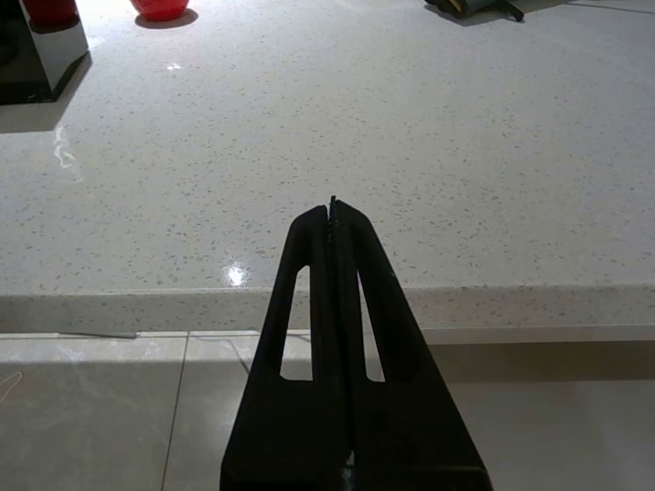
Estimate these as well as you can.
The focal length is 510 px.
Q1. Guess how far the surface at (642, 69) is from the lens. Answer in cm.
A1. 46.0 cm.

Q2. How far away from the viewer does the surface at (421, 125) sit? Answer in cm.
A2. 40.0 cm.

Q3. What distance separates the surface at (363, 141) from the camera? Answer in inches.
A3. 15.2 in.

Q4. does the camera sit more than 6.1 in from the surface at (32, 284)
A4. Yes.

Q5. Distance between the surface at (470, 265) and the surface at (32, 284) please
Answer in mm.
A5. 256 mm.

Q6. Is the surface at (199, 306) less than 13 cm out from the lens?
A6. No.

